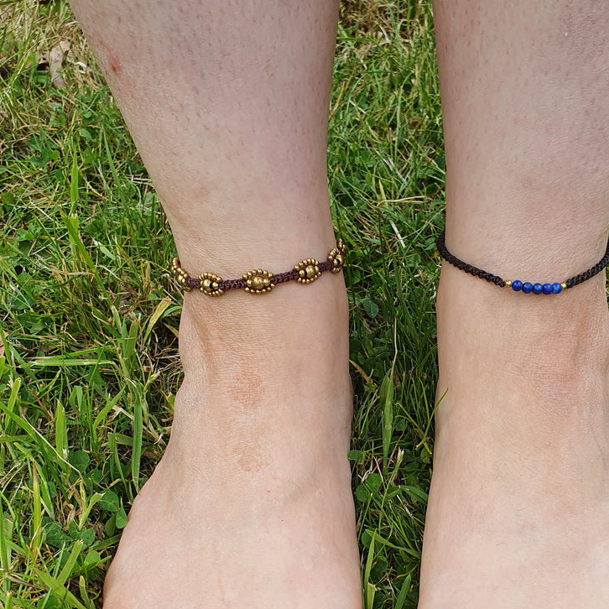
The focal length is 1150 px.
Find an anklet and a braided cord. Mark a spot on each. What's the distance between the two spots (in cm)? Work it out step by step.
Anklet: pixel (261, 275), depth ≈ 40.3 cm
Braided cord: pixel (512, 283), depth ≈ 40.8 cm
Gap across the image ≈ 8.8 cm
Depth gap = 40.8 - 40.3 = 0.5 cm
Straight-line distance = sqrt(gap across the image^2 + depth gap^2) = sqrt(8.8^2 + 0.5^2) = 8.8 cm
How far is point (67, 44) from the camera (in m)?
0.61
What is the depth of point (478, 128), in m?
0.39
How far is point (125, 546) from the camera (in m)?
0.43
